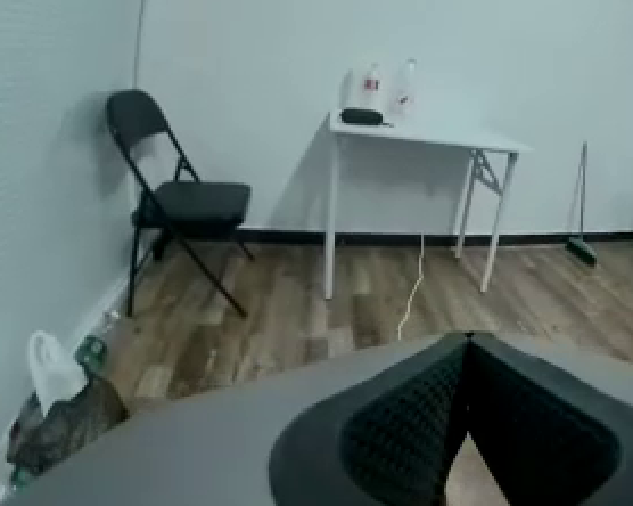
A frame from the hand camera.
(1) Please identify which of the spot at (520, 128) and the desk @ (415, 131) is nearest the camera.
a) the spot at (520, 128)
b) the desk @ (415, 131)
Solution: b)
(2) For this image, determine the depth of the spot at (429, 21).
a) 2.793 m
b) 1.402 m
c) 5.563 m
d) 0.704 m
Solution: b)
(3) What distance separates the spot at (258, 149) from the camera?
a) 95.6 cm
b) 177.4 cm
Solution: b)
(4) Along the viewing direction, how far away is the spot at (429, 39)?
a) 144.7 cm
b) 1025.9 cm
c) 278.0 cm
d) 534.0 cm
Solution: a)
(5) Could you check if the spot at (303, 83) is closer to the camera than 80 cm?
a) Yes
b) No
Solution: b)
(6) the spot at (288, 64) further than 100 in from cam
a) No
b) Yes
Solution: a)
